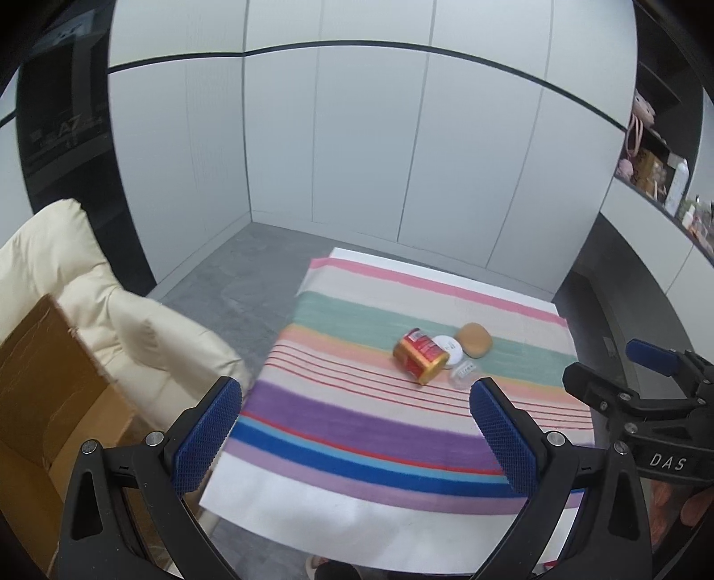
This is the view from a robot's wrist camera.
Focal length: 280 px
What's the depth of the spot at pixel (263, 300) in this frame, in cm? 111.2 cm.
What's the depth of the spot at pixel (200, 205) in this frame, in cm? 112.3 cm.
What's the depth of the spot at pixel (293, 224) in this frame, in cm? 149.6 cm.
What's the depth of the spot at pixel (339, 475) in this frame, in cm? 27.4 cm.
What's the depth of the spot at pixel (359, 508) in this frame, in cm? 24.6 cm.
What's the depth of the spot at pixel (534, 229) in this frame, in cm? 103.6 cm.
